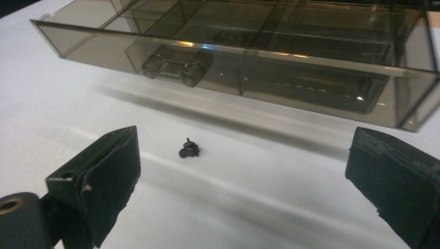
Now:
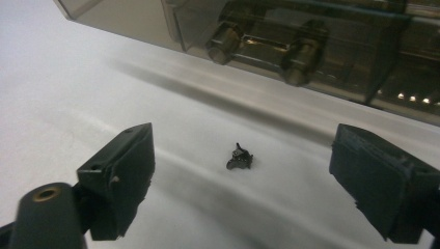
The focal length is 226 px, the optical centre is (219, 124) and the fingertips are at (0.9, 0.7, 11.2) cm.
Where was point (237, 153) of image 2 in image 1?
[186, 144]
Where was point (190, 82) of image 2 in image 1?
[158, 98]
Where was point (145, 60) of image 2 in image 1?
[123, 84]
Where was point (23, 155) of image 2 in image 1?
[26, 161]
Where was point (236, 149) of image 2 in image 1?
[186, 142]
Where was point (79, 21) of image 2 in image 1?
[68, 59]
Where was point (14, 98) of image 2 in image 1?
[17, 120]
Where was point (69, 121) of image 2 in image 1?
[62, 135]
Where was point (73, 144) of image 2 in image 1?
[65, 151]
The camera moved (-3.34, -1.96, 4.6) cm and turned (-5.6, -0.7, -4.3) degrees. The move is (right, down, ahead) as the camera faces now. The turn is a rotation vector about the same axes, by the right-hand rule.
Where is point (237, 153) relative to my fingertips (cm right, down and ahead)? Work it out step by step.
In image 1: (186, 144)
Lens distortion: small
Corrected for the turn = (186, 144) rotated by (5.6, 0.7, 4.3) degrees = (188, 119)
Shift in x = 188 − 237 = -49 px
Pixels from centre = 188 − 219 = -31 px
Depth = (focal length × move right − pixels from centre × move ahead) ÷ shift = (226 × (-3.34) − (-31) × 4.6) ÷ (-49) = (-754.84 − (-142.6)) ÷ (-49) = -612.24 ÷ (-49) = 12.5 cm
Right of the camera = (x − centre x) × depth ÷ focal length = (237 − 219) × 12.5 ÷ 226 = 1.0 cm
Down from the camera = (y − centre y) × depth ÷ focal length = (153 − 124) × 12.5 ÷ 226 = 1.6 cm
From the fingertips = (right, down, depth) − fingertips = (1.0, 1.6, 12.5) − (0.9, 0.7, 11.2) = (0.1, 0.9, 1.3) cm
Between the fingers? maybe
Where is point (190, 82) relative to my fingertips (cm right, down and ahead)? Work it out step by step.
In image 1: (158, 98)
Lens distortion: small
Corrected for the turn = (158, 98) rotated by (5.6, 0.7, 4.3) degrees = (163, 71)
Shift in x = 163 − 190 = -27 px
Pixels from centre = 163 − 219 = -56 px
Depth = (focal length × move right − pixels from centre × move ahead) ÷ shift = (226 × (-3.34) − (-56) × 4.6) ÷ (-27) = (-754.84 − (-257.6)) ÷ (-27) = -497.24 ÷ (-27) = 18.4 cm
Right of the camera = (x − centre x) × depth ÷ focal length = (190 − 219) × 18.4 ÷ 226 = -2.4 cm
Down from the camera = (y − centre y) × depth ÷ focal length = (82 − 124) × 18.4 ÷ 226 = -3.4 cm
From the fingertips = (right, down, depth) − fingertips = (-2.4, -3.4, 18.4) − (0.9, 0.7, 11.2) = (-3.3, -4.1, 7.2) cm
Between the fingers? no
